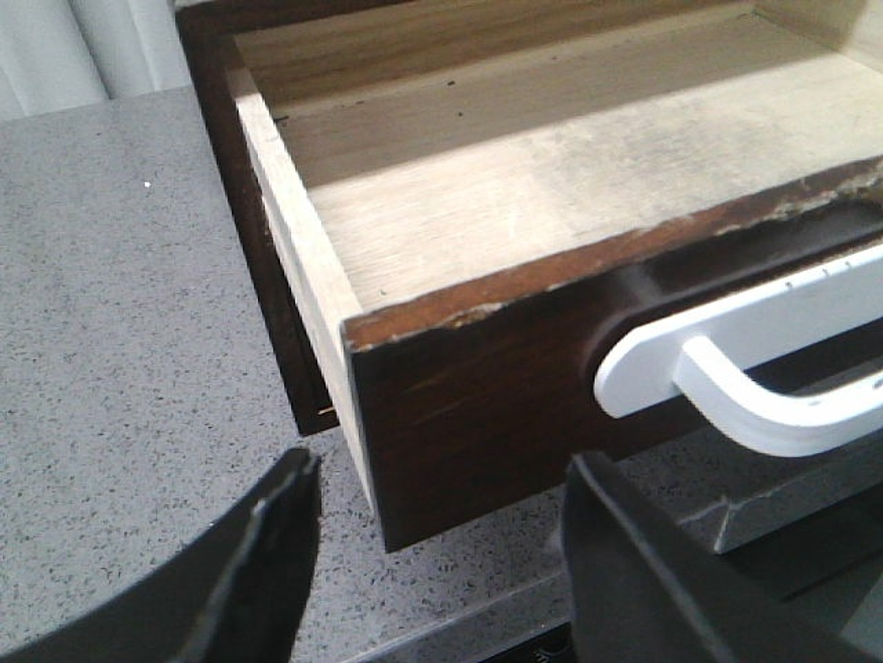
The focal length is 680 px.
- Side of the white handle @ (x=767, y=421) with respect to the end effector: left or right?
- Right.
- Where along the depth axis is the drawer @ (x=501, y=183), counting from the camera? (in meters)
- The camera is 0.301 m from the drawer.
- right of the claw: the drawer? Answer yes or no.
- Yes
- Gripper-frame vertical error to the drawer? (in meters)
- It's 0.016 m up.
